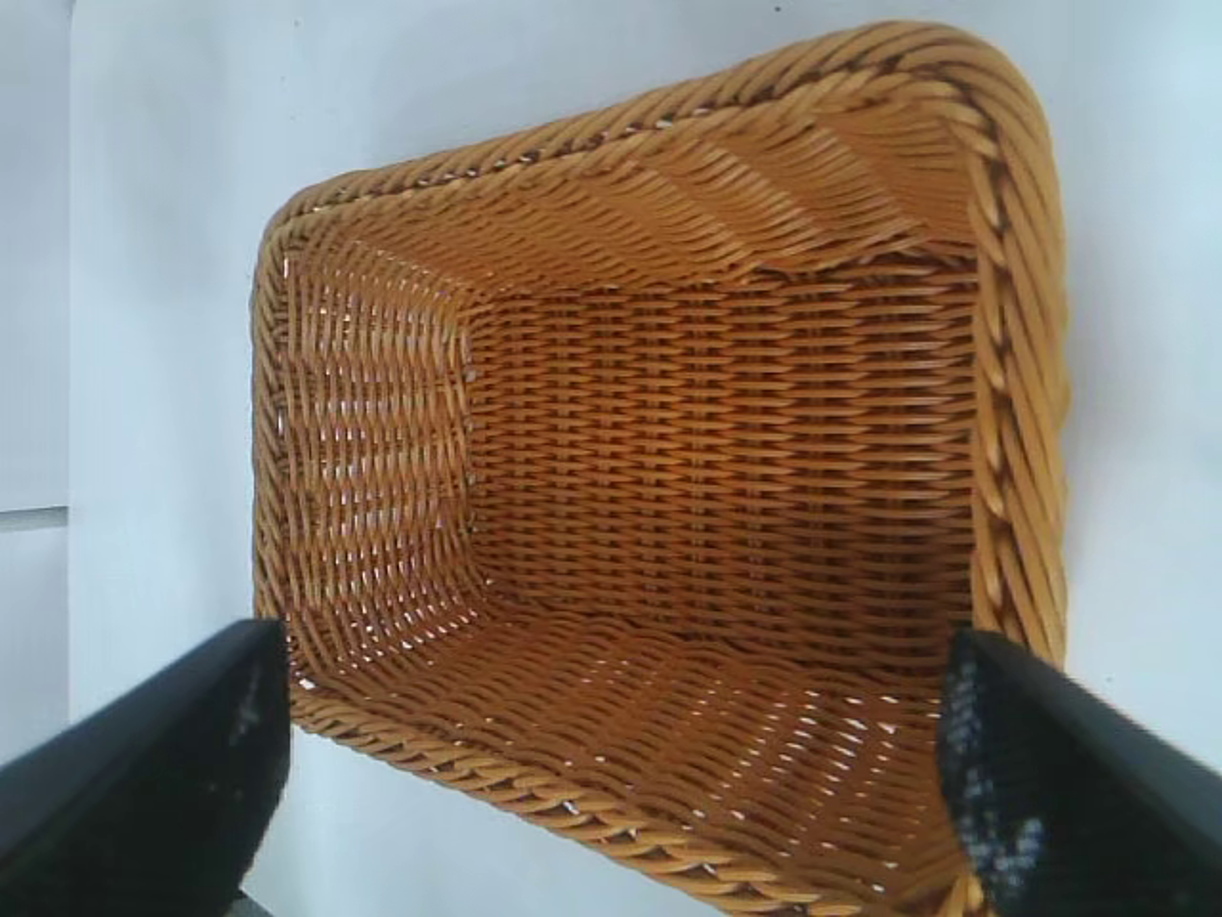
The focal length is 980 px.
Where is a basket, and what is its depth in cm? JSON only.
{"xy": [659, 400], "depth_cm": 33.2}
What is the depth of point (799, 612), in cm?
29.9
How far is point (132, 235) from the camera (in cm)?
58.3
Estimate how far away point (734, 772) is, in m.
0.259
